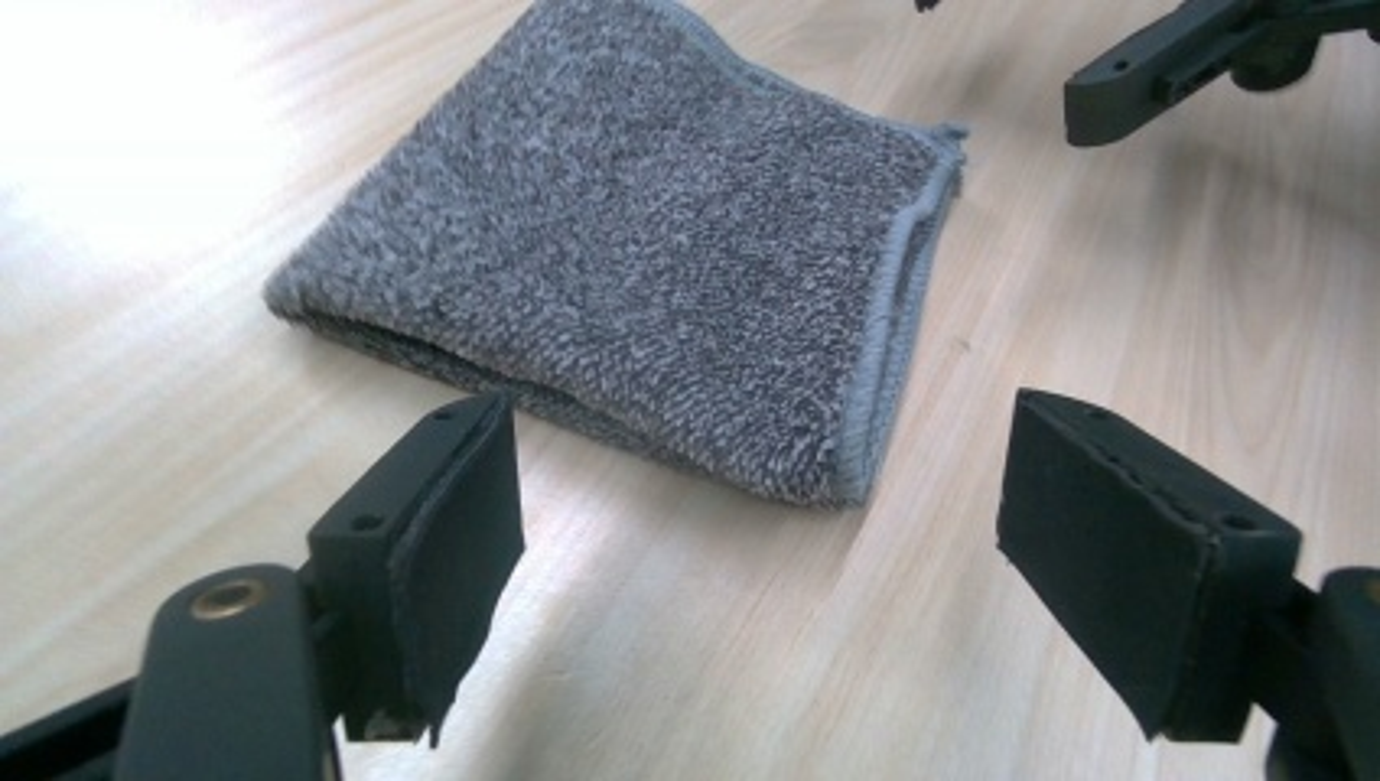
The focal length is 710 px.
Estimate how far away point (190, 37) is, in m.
0.217
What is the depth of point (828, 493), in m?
0.140
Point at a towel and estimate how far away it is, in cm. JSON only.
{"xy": [652, 229], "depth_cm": 16.8}
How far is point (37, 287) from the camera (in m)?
0.160
